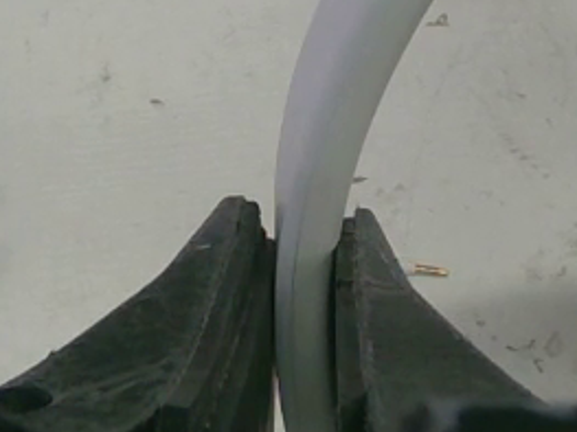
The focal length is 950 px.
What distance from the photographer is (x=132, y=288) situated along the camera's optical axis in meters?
0.409

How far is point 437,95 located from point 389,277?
1.121 ft

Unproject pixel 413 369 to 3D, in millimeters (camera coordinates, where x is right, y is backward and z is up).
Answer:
(11, -84, -13)

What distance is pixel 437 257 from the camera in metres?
0.418

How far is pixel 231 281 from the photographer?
0.108 m

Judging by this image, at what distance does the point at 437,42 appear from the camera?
44.8 centimetres

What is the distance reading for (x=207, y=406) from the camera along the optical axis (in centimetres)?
7.8

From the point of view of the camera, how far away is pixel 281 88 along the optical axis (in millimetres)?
442

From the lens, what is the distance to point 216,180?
429 mm

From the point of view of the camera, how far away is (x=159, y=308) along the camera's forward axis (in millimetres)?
101

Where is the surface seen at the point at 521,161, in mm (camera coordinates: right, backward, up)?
(107, -430, 26)

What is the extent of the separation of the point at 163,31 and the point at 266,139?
0.245 ft

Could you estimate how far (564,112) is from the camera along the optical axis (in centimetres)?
43.7

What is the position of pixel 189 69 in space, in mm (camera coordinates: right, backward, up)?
(-46, -446, 70)
